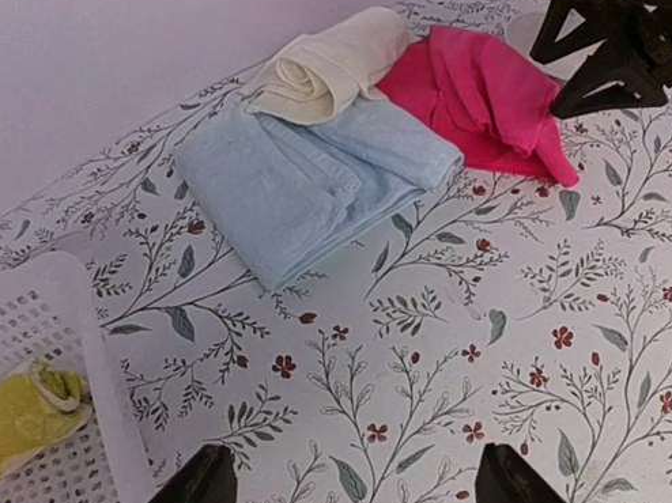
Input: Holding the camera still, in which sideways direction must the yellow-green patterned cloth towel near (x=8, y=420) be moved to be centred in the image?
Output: Right
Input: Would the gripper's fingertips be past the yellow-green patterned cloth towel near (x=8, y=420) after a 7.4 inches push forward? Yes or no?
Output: Yes
